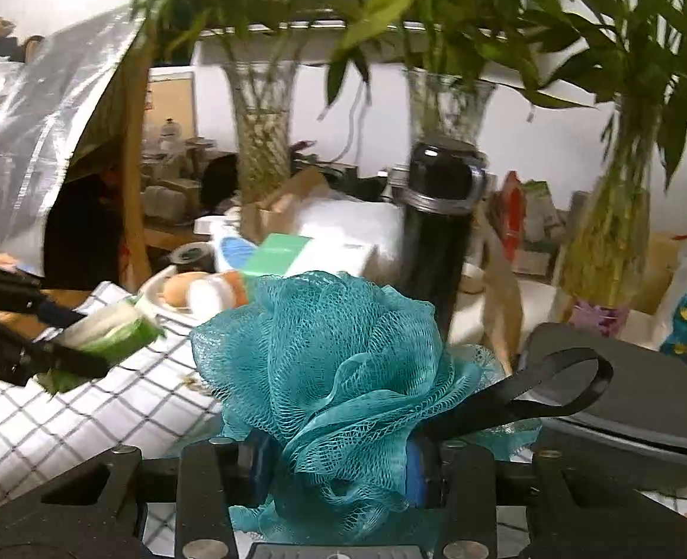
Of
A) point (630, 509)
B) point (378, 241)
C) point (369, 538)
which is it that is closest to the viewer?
point (630, 509)

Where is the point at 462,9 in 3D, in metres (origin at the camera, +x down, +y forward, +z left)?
(-0.273, 0.376, -0.119)

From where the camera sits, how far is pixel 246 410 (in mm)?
117

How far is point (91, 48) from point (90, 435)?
0.72 m

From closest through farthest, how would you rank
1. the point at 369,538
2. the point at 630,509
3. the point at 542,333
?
the point at 630,509
the point at 369,538
the point at 542,333

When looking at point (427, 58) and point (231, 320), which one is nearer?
point (231, 320)

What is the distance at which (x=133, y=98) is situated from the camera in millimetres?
711

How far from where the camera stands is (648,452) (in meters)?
0.28

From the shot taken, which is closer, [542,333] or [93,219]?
[542,333]

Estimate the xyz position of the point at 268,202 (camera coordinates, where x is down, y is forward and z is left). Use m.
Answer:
(-0.105, 0.594, 0.101)

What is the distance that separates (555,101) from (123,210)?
0.76 meters

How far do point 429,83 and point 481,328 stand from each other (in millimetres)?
288

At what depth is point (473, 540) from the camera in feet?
0.18

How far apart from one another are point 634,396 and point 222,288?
1.435 feet

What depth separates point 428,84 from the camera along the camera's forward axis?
1.424 ft

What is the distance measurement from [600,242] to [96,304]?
2.139 feet

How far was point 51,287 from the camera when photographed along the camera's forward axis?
2.077ft

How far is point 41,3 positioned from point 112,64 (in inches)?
50.59

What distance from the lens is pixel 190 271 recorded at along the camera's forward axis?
0.57 m

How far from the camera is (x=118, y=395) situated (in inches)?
16.04

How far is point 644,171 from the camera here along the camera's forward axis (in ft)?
1.34

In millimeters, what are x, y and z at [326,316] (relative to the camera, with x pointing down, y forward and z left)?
(10, 123, 5)
